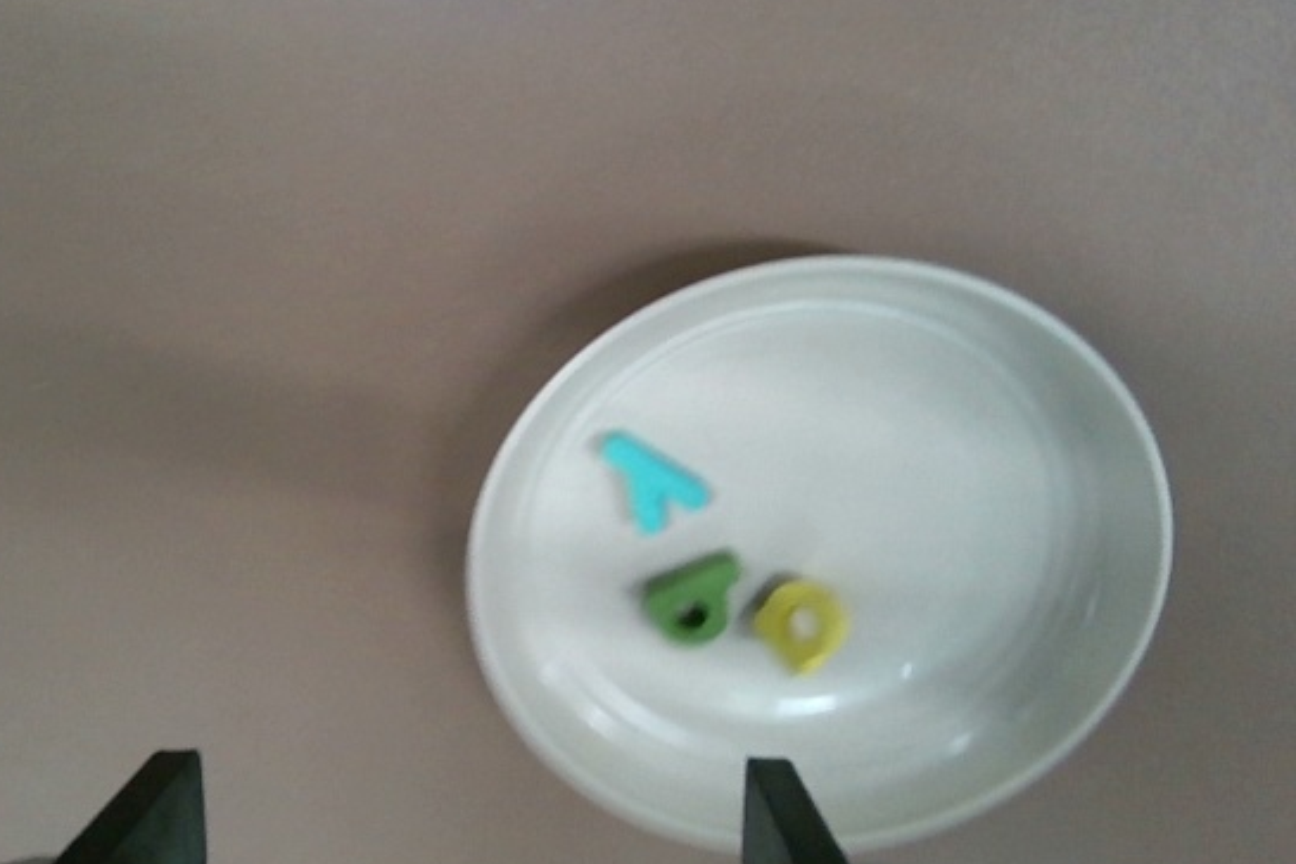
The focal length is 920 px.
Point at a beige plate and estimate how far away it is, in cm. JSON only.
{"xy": [917, 407], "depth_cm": 26.3}
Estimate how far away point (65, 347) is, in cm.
28.4
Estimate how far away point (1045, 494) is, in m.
0.267
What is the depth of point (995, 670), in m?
0.290
